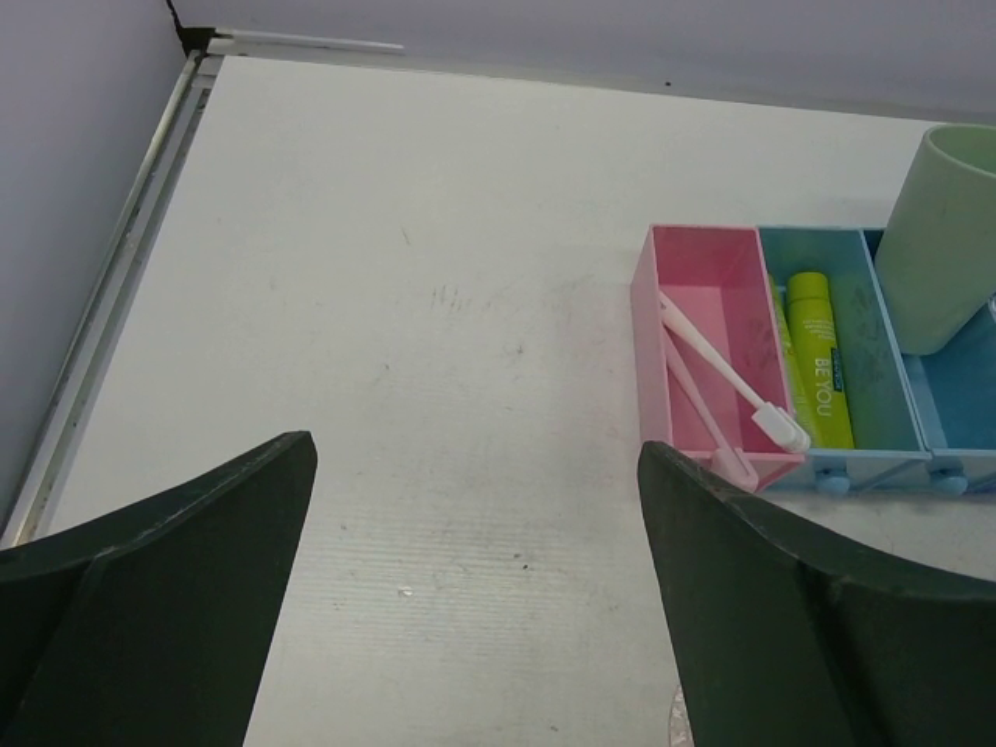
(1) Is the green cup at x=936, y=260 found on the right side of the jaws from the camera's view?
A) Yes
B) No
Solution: A
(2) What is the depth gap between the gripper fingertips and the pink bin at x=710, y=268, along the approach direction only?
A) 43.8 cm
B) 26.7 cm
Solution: B
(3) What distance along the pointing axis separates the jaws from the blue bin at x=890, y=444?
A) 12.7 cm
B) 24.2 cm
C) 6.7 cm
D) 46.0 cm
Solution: A
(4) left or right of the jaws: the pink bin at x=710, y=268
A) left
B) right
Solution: B
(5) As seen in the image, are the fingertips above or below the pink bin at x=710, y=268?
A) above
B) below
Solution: B
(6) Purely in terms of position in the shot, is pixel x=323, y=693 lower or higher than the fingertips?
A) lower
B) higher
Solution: A
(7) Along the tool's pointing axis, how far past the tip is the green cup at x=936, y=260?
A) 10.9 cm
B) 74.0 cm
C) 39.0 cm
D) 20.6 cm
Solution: D
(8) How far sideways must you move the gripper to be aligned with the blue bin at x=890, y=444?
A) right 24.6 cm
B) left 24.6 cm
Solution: A
